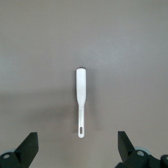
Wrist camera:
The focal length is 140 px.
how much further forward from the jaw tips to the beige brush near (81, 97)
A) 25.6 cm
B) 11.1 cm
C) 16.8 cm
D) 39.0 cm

D

